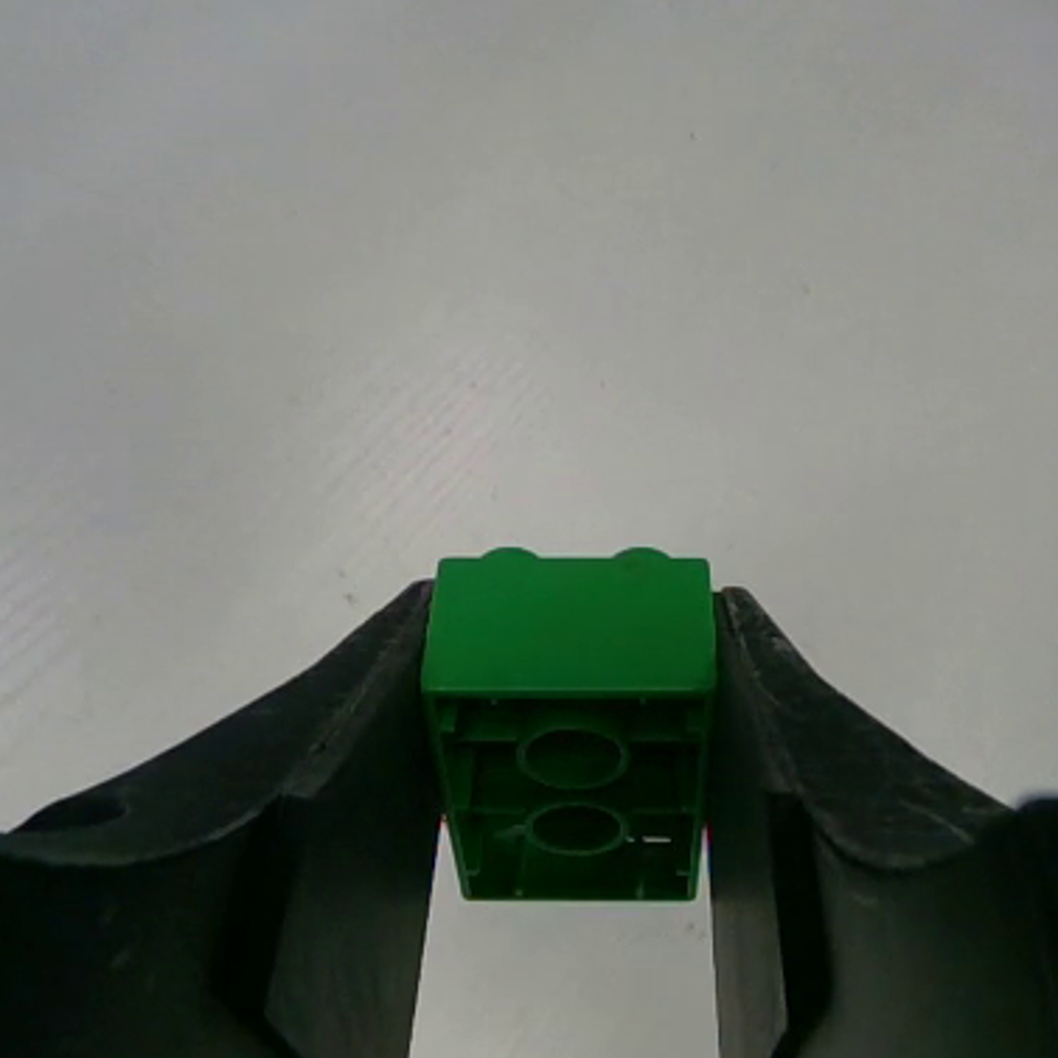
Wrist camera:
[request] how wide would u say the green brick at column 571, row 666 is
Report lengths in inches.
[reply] 1.2 inches
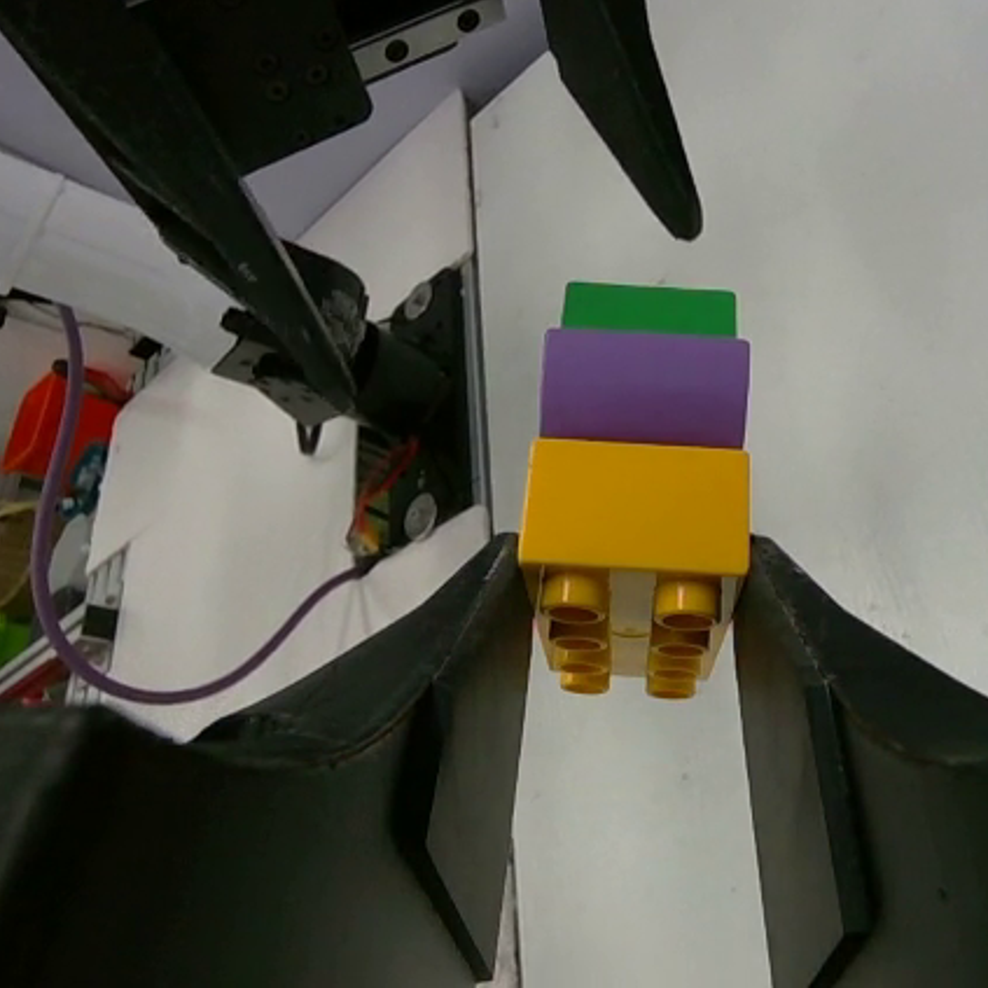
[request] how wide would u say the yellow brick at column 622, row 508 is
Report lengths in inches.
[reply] 0.7 inches
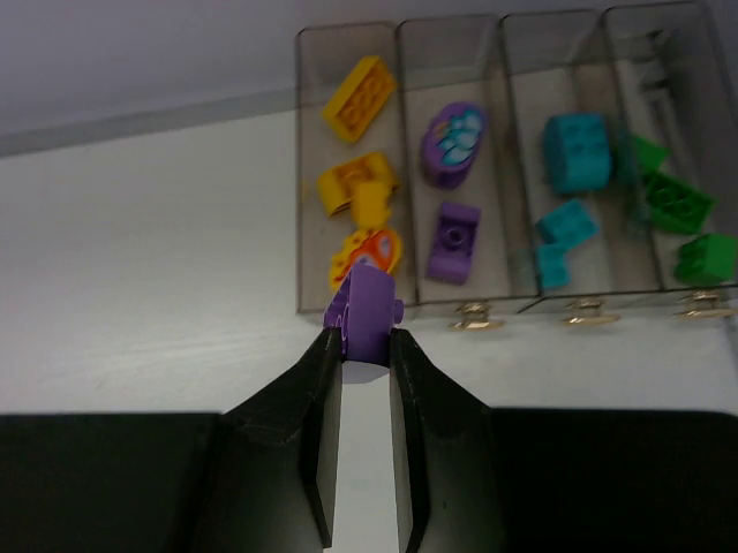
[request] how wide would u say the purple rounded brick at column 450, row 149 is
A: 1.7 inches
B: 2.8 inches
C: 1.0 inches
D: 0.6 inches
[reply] A: 1.7 inches
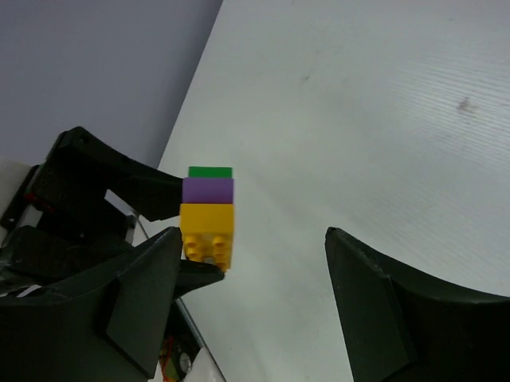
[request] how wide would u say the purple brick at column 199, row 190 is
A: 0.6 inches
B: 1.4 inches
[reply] A: 0.6 inches
